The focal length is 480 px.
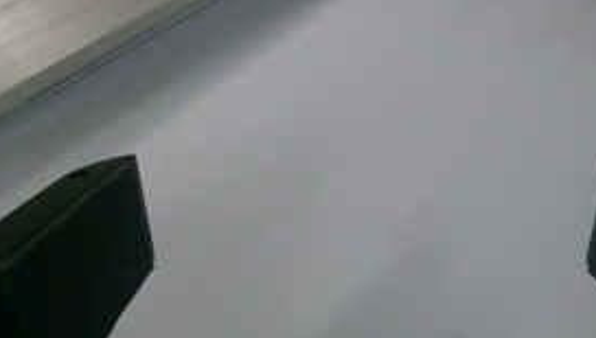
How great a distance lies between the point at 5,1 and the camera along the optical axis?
0.902 feet

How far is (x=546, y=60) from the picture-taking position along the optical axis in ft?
0.778

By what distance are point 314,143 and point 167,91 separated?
8.1cm

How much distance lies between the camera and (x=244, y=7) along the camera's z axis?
283 millimetres

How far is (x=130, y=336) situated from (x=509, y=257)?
13.7 cm

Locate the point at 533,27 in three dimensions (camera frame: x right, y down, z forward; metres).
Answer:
(0.130, -0.078, 0.255)

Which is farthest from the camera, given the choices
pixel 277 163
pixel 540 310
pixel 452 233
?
pixel 277 163

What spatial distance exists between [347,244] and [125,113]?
12.6 cm

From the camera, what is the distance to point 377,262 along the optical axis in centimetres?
17.3

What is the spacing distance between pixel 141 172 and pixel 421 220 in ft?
0.393

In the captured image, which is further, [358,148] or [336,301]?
[358,148]

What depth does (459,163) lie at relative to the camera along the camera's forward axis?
0.653ft

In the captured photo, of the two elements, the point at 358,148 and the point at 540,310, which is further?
the point at 358,148

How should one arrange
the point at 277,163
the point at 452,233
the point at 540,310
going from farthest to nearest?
the point at 277,163 > the point at 452,233 > the point at 540,310

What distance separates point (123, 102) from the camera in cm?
23.9

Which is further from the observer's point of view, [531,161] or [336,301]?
[531,161]

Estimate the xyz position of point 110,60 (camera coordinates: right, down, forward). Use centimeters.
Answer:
(-9.6, -5.6, 25.6)

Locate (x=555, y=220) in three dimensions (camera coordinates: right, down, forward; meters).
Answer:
(0.101, 0.020, 0.178)

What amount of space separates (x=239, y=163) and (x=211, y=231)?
1.38 inches

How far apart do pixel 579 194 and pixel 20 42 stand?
27.0 centimetres

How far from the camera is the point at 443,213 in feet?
0.603

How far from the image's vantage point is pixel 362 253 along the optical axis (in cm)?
17.5

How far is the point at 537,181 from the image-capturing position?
0.190 metres
